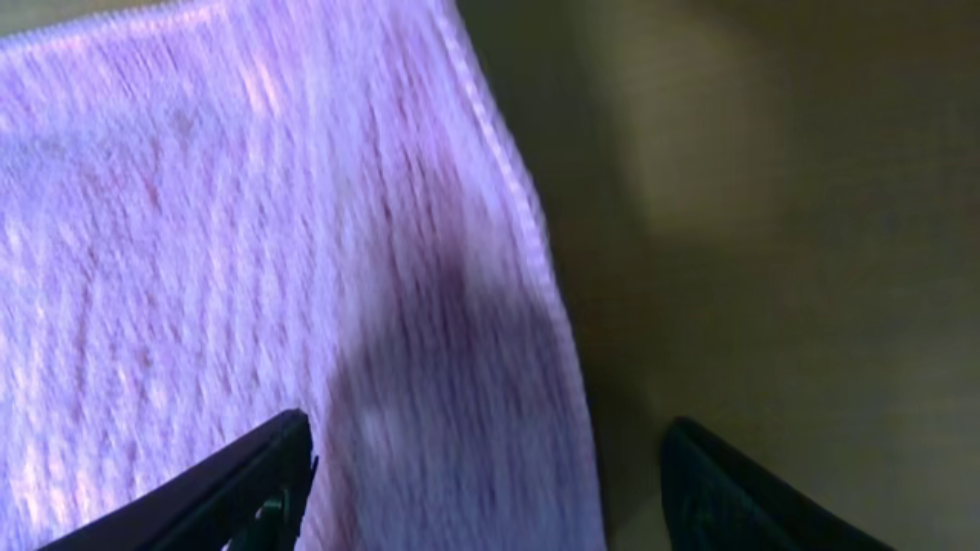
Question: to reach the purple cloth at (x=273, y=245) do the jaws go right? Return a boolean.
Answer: false

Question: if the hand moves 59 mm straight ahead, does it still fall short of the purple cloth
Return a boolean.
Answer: false

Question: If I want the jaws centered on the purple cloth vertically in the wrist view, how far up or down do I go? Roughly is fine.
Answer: up: 29 mm

